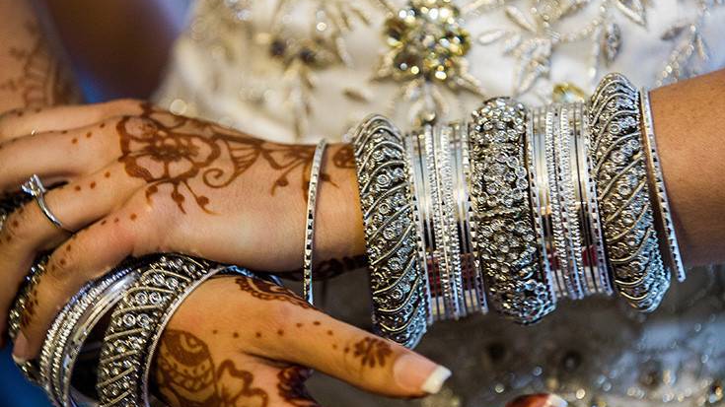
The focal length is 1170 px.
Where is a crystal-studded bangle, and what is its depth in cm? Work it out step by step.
Location: (625, 192)
Endpoints: (608, 76), (645, 310)
Size in the image = sqrt((645 - 608)**2 + (310 - 76)**2) = 237 px
Physical size ~ 7.3 cm
Distance = focal length * physical size / size in the image = 1170 * 7.3 / 237 = 36.0 cm
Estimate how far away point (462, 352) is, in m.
0.438
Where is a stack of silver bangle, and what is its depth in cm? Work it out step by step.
Location: (521, 208)
Endpoints: (367, 226), (666, 193)
Size in the image = sqrt((666 - 367)**2 + (226 - 193)**2) = 301 px
Physical size ~ 9.4 cm
Distance = focal length * physical size / size in the image = 1170 * 9.4 / 301 = 36.5 cm
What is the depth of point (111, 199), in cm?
37.1
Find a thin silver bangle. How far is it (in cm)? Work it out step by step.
Location: (568, 199)
Endpoints: (562, 102), (576, 298)
Size in the image = sqrt((576 - 562)**2 + (298 - 102)**2) = 196 px
Physical size ~ 6.1 cm
Distance = focal length * physical size / size in the image = 1170 * 6.1 / 196 = 36.4 cm
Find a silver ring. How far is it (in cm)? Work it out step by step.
Location: (38, 196)
Endpoints: (29, 179), (62, 230)
Size in the image = sqrt((62 - 29)**2 + (230 - 179)**2) = 61 px
Physical size ~ 1.9 cm
Distance = focal length * physical size / size in the image = 1170 * 1.9 / 61 = 36.4 cm
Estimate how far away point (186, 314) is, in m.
0.355
